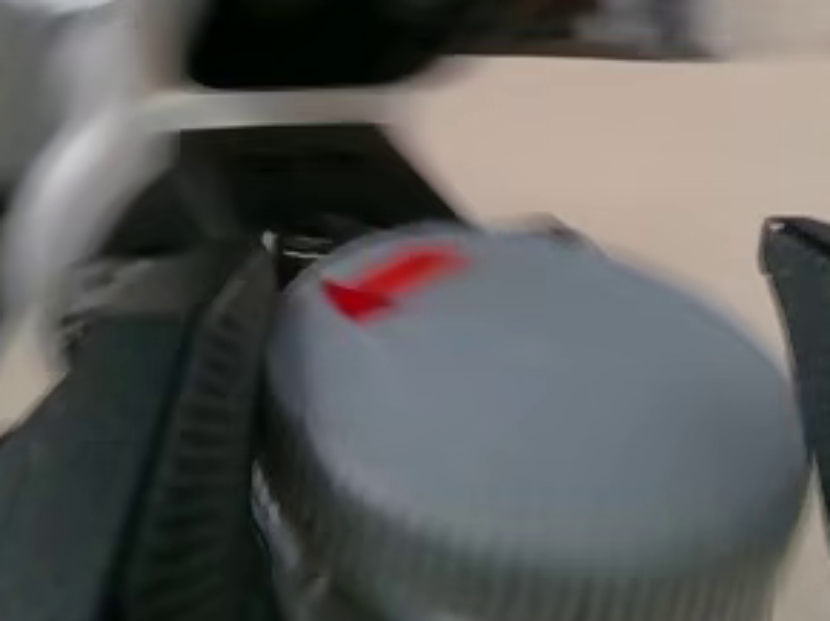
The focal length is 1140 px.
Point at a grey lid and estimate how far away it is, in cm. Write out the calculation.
Location: (548, 445)
Edges: (273, 410), (806, 456)
Span in pixels = sqrt((806 - 273)^2 + (456 - 410)^2) = 535 px
True span ≈ 4.2 cm
Distance = focal length * true span / span in pixels = 1140 * 4.2 / 535 = 8.9 cm
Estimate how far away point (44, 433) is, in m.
0.068
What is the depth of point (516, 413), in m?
0.089
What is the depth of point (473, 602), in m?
0.079
